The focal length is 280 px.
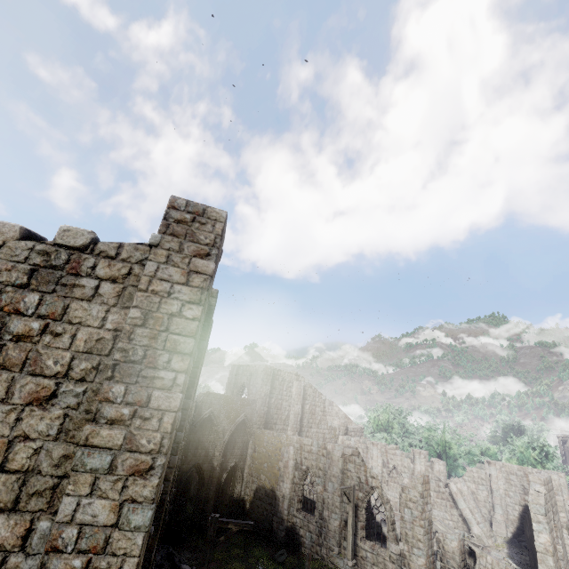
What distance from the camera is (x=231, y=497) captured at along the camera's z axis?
24422 millimetres

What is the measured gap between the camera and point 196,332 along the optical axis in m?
5.58

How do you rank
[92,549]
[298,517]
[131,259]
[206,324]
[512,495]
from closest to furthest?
1. [92,549]
2. [131,259]
3. [206,324]
4. [298,517]
5. [512,495]

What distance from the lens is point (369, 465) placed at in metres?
32.4

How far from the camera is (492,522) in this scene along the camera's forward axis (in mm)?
27281

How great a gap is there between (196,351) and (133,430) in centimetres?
192

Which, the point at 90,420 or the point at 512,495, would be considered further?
the point at 512,495

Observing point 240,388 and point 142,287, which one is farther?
point 240,388

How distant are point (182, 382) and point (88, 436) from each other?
61.7 inches

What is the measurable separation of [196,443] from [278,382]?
412 inches

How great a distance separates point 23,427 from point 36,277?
2610mm

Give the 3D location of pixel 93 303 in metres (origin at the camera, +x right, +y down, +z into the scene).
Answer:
(-3.69, 0.37, 5.50)

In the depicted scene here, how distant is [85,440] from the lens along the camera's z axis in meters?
4.52

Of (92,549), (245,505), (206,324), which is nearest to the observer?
(92,549)

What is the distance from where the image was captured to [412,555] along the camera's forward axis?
605 inches

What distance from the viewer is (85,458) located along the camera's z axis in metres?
4.46

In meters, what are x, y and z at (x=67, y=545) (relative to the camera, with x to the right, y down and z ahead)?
(-3.13, 3.75, 4.09)

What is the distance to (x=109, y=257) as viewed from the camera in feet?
19.3

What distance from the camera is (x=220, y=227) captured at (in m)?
6.45

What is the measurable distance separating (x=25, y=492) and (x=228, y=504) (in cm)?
2507

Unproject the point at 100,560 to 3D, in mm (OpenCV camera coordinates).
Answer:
(-2664, 4006, 4129)

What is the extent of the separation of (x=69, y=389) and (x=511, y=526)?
127ft
